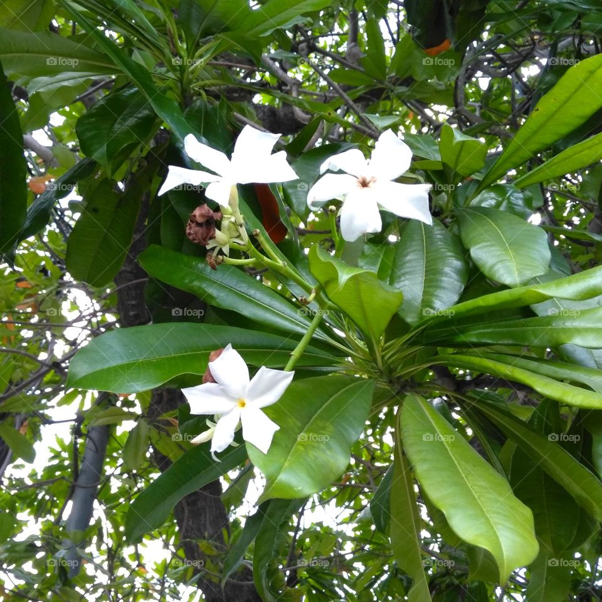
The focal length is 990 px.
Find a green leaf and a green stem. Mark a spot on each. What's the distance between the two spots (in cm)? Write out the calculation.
Green leaf: pixel (174, 356), depth ≈ 59.6 cm
Green stem: pixel (303, 342), depth ≈ 54.4 cm
Offset in the image plane ≈ 7.8 cm
Depth offset = 59.6 − 54.4 = 5.2 cm
Total distance = √(offset in the image plane² + depth offset²) = √(7.8² + 5.2²) = 9.4 cm
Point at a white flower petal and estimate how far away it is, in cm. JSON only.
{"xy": [185, 178], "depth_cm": 56.1}
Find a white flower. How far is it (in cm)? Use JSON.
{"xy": [232, 169], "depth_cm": 56.3}
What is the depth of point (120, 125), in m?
0.72
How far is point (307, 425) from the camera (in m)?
0.56
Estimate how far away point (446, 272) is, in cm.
63.1
